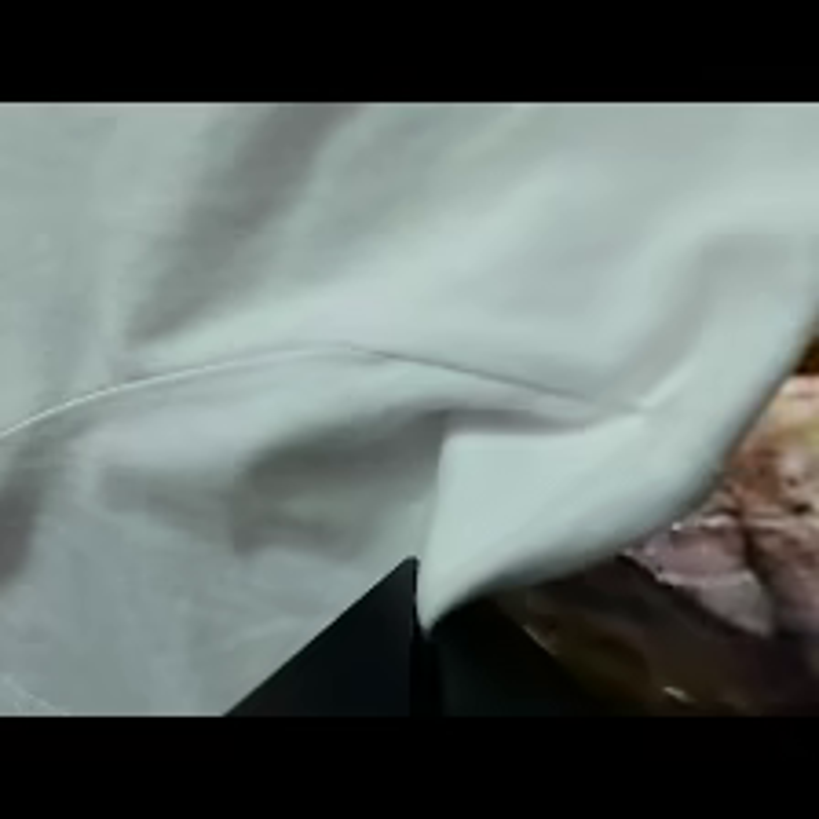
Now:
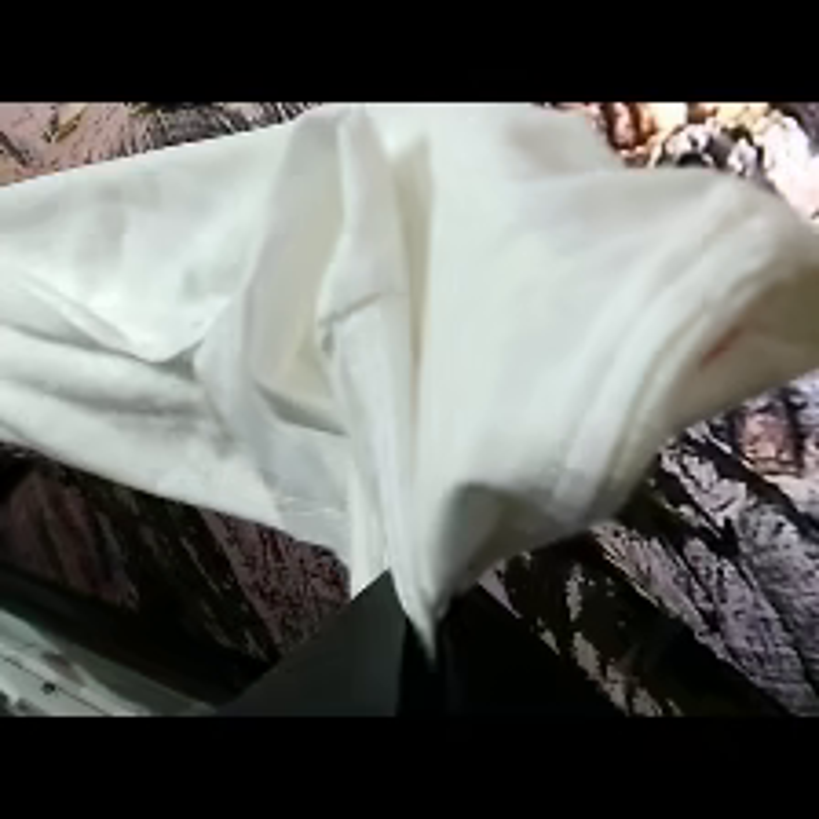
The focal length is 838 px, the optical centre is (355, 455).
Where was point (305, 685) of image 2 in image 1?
on the gripper
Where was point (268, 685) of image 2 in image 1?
on the gripper
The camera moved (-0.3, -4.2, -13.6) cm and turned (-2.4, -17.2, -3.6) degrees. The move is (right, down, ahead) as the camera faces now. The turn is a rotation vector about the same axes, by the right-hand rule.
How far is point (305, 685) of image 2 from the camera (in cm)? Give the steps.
In image 1: it moves with the camera, so can't triangulate
Estimated depth ≈ 11.0 cm
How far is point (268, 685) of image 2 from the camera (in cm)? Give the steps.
In image 1: it moves with the camera, so can't triangulate
Estimated depth ≈ 11.1 cm
